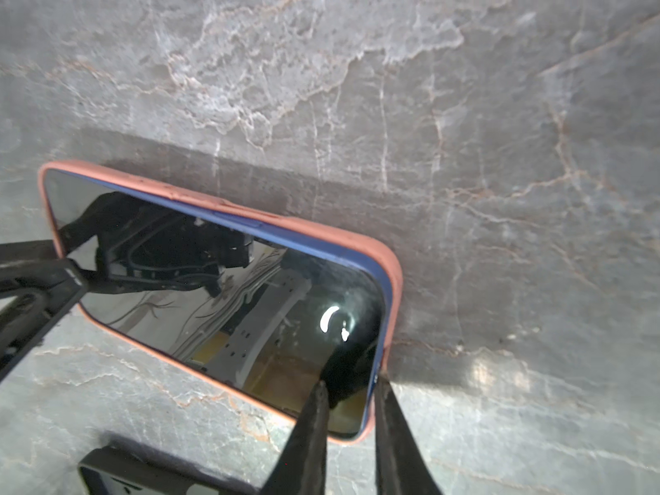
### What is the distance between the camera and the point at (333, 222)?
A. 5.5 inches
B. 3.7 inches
B. 3.7 inches

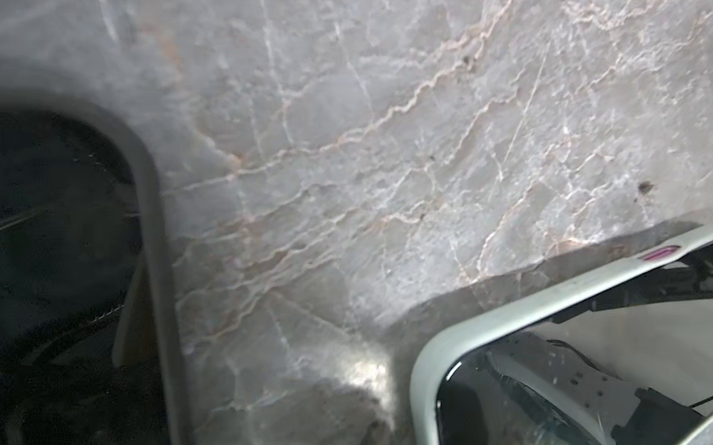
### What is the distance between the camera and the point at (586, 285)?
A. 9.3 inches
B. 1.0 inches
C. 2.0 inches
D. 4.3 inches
D. 4.3 inches

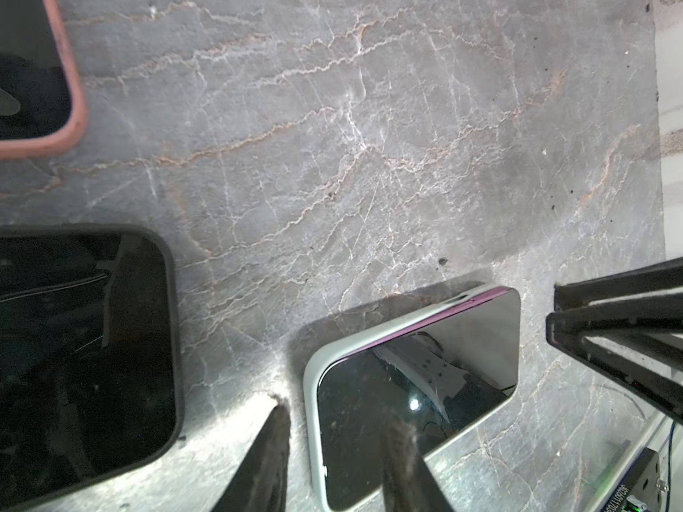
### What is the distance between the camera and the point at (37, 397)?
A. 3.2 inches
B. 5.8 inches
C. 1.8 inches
A. 3.2 inches

